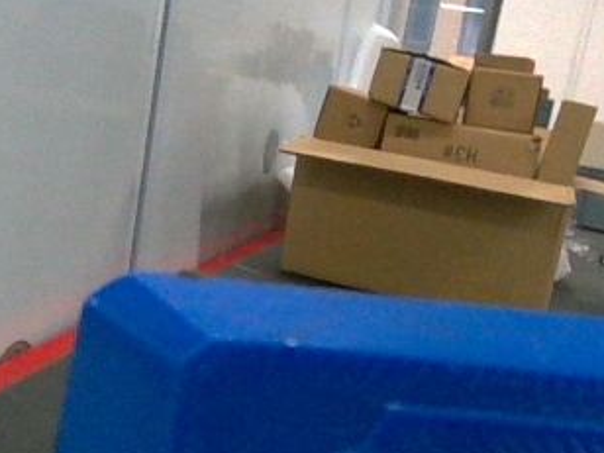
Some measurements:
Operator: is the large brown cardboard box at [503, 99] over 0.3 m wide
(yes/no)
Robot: No.
